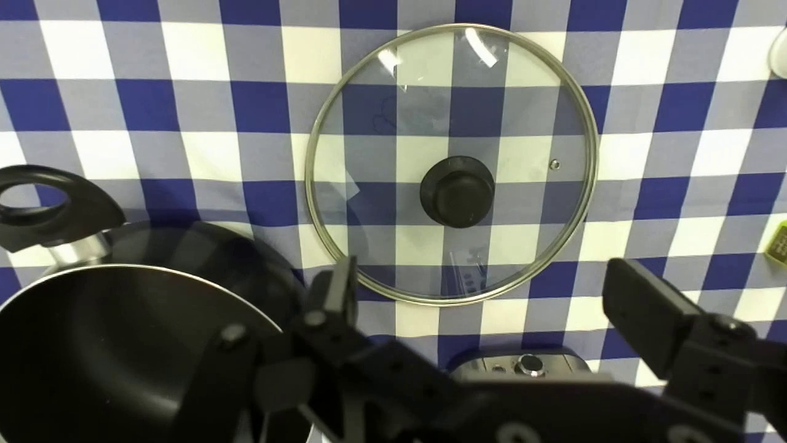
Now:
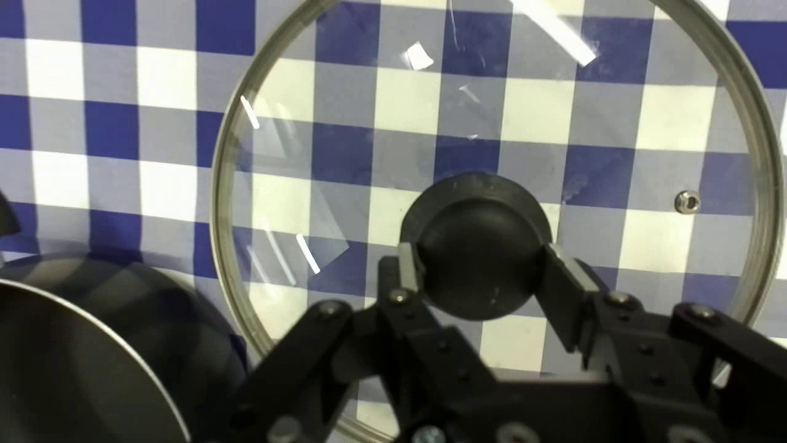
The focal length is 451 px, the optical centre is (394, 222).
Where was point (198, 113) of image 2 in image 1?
[232, 83]
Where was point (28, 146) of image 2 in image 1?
[66, 127]
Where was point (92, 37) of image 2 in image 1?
[111, 16]
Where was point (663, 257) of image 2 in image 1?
[624, 170]
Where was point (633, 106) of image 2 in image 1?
[608, 52]
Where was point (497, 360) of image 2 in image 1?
[500, 259]
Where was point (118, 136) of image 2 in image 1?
[156, 110]
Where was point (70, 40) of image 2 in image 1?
[88, 20]
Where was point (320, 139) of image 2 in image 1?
[348, 99]
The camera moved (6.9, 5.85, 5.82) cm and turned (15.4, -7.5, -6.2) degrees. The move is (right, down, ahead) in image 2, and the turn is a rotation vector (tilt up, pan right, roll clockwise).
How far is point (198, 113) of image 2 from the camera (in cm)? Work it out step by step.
Same point in image 1: (232, 83)
Lens distortion: small
With the camera's turn undone = (232, 83) rotated by (-15.4, 7.5, 6.2) degrees = (310, 199)
Parallax in x = 310 − 198 = 112 px
Pixels from centre = 310 − 394 = -84 px
Depth = (focal length × move right − pixels from centre × move ahead) ÷ parallax = (451 × 6.9 − (-84) × 5.82) ÷ 112 = (3111.9 − (-488.88)) ÷ 112 = 3600.78 ÷ 112 = 32.1 cm
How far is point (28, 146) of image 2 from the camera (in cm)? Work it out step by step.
Same point in image 1: (66, 127)
Lens distortion: small
With the camera's turn undone = (66, 127) rotated by (-15.4, 7.5, 6.2) degrees = (161, 224)
Parallax in x = 161 − 28 = 133 px
Pixels from centre = 161 − 394 = -233 px
Depth = (focal length × move right − pixels from centre × move ahead) ÷ parallax = (451 × 6.9 − (-233) × 5.82) ÷ 133 = (3111.9 − (-1356.06)) ÷ 133 = 4467.96 ÷ 133 = 33.6 cm
